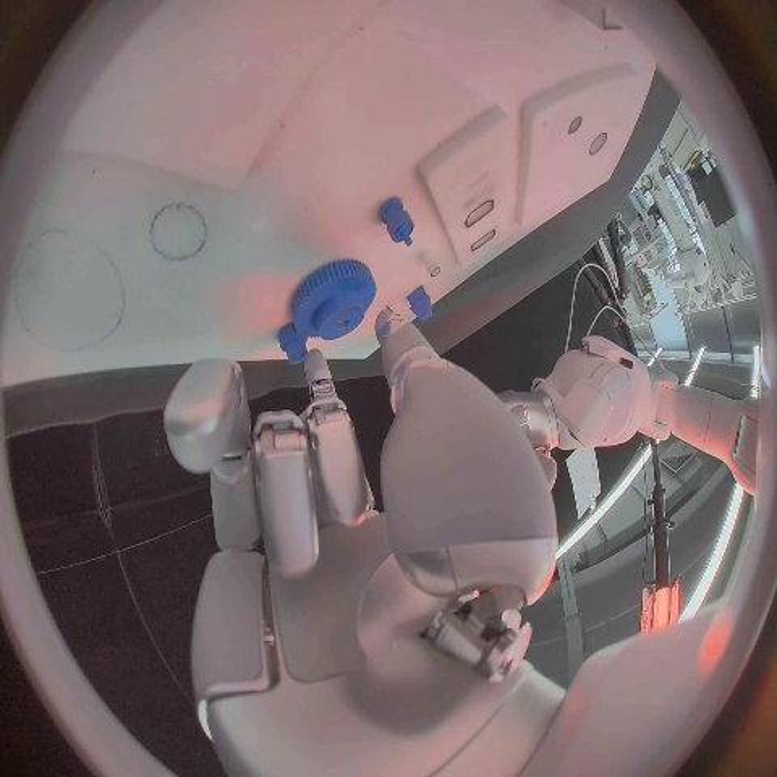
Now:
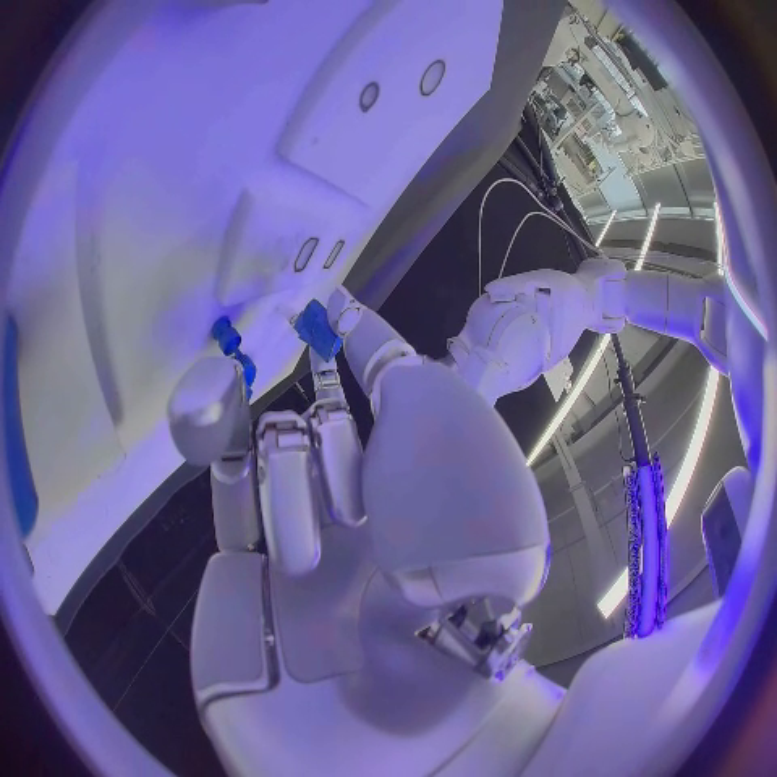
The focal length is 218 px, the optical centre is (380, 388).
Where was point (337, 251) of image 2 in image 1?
[484, 242]
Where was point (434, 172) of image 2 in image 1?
[550, 232]
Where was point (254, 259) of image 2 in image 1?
[463, 172]
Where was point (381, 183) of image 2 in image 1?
[533, 206]
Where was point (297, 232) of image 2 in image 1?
[488, 186]
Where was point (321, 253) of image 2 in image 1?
[480, 229]
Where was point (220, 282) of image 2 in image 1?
[436, 159]
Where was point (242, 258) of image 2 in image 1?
[462, 157]
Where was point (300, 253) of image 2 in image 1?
[476, 209]
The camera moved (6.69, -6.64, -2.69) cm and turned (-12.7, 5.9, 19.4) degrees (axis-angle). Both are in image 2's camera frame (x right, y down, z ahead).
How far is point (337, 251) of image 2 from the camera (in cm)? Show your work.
Match in image 1: (484, 242)
Lens distortion: too large to triangulate
Estimated depth: about 16.9 cm
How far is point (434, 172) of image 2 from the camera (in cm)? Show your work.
Match in image 1: (550, 232)
Lens distortion: too large to triangulate
Estimated depth: about 20.6 cm
